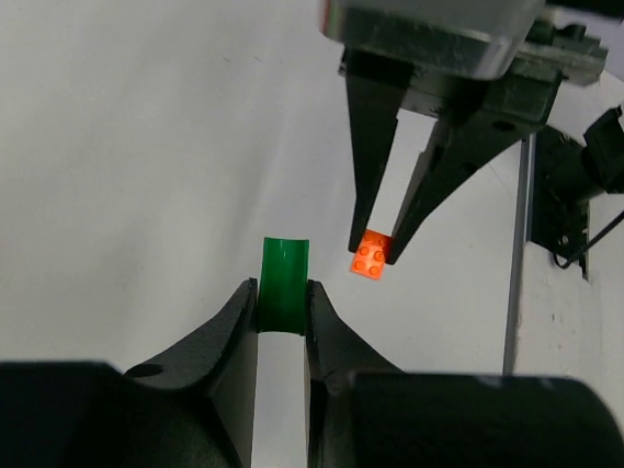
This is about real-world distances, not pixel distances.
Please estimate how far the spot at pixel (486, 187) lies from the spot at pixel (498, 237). 0.066 meters
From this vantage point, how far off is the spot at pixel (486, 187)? 0.548 meters
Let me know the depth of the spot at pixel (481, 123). 0.142 meters
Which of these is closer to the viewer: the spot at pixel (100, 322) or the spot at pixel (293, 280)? The spot at pixel (293, 280)
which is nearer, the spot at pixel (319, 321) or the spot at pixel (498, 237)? The spot at pixel (319, 321)
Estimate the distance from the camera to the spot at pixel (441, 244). 0.490 meters
